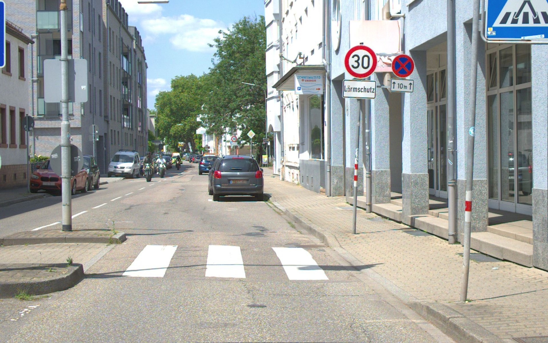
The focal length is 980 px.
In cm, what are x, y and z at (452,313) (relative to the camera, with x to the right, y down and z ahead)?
(161, 129, 874)

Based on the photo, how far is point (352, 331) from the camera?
334 inches

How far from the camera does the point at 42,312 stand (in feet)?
30.8

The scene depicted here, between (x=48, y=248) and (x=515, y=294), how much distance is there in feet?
25.9

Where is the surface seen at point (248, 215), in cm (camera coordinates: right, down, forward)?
(-62, 119, 2498)

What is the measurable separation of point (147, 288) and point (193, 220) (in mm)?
11023

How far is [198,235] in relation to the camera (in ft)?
59.8

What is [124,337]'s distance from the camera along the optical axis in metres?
8.13

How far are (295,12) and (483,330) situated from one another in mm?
40331

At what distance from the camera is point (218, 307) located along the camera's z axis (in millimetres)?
9769

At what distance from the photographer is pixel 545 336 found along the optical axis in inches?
300

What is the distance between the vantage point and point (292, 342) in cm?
800

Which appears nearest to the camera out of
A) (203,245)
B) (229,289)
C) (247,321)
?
(247,321)

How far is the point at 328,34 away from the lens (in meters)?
32.9

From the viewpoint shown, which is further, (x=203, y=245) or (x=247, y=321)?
(x=203, y=245)

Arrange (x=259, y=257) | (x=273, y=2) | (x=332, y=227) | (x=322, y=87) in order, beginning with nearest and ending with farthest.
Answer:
(x=259, y=257), (x=332, y=227), (x=322, y=87), (x=273, y=2)

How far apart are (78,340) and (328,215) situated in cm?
1537

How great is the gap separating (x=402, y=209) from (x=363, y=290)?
9508mm

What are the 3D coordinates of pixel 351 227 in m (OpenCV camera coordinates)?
(1.54, 1.15, 19.07)

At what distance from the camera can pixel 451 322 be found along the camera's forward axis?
845 cm

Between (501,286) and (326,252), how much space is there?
4.79 m

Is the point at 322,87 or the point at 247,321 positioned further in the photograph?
the point at 322,87

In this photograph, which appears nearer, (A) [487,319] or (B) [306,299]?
(A) [487,319]
